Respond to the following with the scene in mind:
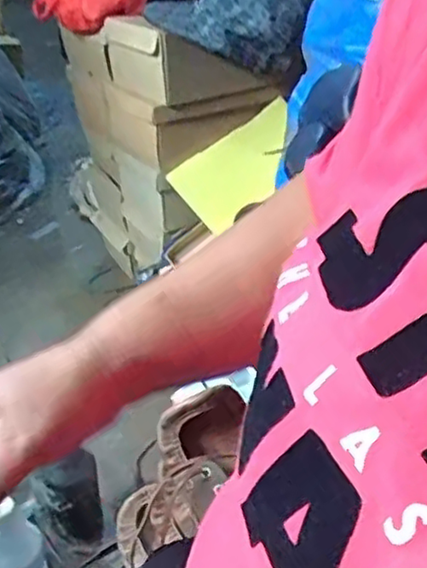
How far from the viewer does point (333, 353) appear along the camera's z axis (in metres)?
0.192

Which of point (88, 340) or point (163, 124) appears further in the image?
point (163, 124)

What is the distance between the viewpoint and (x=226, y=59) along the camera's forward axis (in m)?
1.035

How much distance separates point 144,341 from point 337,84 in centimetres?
33.9

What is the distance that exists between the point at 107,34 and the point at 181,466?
768 millimetres

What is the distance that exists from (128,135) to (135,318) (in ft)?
3.130

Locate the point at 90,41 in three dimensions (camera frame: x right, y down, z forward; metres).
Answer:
(-0.196, -0.387, 1.123)

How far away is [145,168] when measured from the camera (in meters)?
1.308

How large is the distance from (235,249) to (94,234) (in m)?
1.199

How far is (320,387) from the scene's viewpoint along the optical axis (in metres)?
0.190

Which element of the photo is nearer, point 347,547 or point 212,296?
point 347,547

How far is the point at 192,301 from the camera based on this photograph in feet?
1.203

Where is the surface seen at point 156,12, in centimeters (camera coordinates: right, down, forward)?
(-8.3, -39.7, 102.8)

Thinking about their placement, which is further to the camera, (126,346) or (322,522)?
(126,346)

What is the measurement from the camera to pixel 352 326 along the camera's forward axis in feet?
0.631

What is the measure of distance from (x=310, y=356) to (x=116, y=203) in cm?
112.7

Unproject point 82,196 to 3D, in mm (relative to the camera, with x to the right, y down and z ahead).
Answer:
(-309, -204, 1613)

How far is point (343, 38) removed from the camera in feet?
2.449

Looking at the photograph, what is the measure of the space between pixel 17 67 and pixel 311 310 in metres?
2.129

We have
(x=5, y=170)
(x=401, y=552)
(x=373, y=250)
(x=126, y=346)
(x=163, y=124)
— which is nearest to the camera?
(x=401, y=552)

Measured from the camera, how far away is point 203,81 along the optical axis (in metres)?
1.031

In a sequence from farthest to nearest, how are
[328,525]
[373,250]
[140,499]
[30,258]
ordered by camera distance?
[30,258] → [140,499] → [373,250] → [328,525]

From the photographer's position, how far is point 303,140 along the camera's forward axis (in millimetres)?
598
